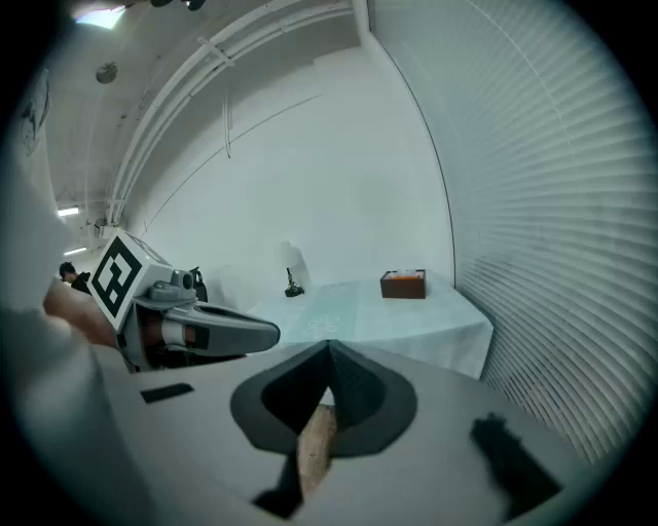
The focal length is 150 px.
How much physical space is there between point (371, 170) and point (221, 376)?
3.583 feet

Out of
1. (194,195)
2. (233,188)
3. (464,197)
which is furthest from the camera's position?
(194,195)

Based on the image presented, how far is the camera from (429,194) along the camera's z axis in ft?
2.417

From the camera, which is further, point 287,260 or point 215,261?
point 215,261

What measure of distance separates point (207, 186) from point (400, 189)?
5.542ft

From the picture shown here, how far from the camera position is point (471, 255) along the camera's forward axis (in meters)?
0.496

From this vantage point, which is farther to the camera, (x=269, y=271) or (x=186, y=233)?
(x=186, y=233)

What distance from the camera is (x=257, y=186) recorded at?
3.524 feet

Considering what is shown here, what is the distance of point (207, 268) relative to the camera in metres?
1.375

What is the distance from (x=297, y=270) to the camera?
3.711 feet

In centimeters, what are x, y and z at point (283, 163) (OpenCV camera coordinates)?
(-34.0, -71.6, 99.8)

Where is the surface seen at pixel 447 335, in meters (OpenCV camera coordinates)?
(0.377, 0.236, 0.400)

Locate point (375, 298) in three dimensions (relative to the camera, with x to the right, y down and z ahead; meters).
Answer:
(0.223, 0.178, 0.728)

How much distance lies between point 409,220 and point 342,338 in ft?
2.615

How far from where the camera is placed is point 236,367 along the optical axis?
2.41 inches

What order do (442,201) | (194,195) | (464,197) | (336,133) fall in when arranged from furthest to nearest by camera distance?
(194,195), (336,133), (442,201), (464,197)

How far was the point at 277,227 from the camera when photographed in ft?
3.613

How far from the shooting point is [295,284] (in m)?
1.156

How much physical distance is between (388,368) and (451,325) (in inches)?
20.62

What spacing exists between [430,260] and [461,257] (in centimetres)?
33.2

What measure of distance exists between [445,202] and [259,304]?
1.237m

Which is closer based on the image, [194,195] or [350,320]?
[350,320]

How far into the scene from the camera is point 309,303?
2.788 feet
